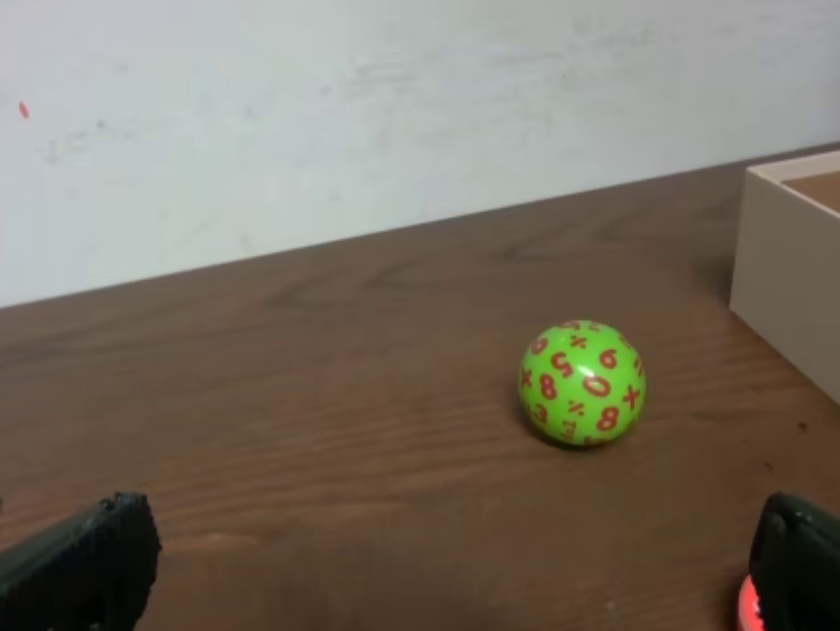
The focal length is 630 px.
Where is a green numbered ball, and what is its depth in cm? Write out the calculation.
Pixel: (582, 369)
Edges: (518, 382), (645, 382)
Size in pixels = 645 - 518 = 127 px
Real size ~ 6.3 cm
Distance = focal length * real size / size in pixels = 630 * 6.3 / 127 = 31.3 cm
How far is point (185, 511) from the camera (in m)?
0.338
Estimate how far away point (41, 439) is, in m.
0.407
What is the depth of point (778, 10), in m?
0.592
